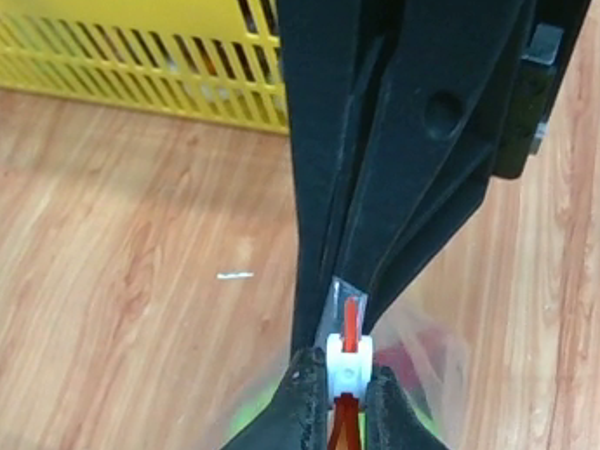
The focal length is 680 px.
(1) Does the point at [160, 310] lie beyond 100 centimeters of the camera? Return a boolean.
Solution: False
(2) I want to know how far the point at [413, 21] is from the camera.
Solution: 12.8 centimeters
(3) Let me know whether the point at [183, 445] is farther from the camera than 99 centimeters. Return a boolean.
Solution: False
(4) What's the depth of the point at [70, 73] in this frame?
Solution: 57.4 centimeters
